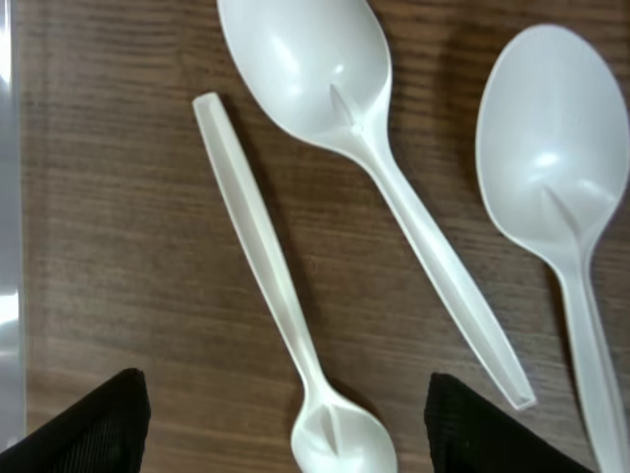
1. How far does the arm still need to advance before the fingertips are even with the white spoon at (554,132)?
4 cm
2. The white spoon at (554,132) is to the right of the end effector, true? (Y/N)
Y
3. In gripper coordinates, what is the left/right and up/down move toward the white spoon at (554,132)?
right by 7 cm / up by 5 cm
